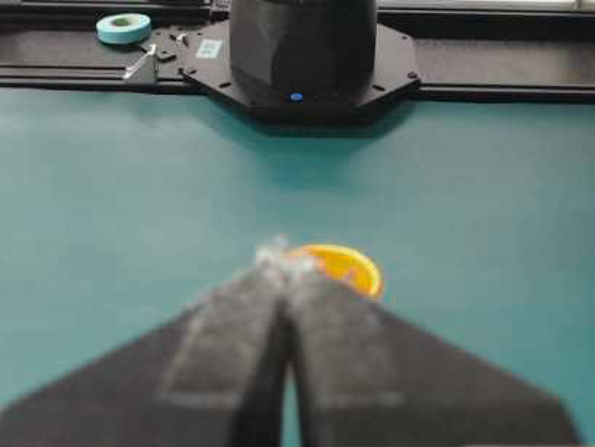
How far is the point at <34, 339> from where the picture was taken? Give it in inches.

21.3 inches.

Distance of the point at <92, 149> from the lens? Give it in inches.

28.7 inches.

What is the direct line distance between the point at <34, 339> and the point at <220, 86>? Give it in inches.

12.5 inches.

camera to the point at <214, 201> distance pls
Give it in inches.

26.5 inches.

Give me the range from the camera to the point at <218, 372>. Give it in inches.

3.2 inches.

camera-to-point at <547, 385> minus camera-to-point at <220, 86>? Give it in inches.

-10.3 inches.

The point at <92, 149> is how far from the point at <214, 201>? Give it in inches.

4.7 inches.

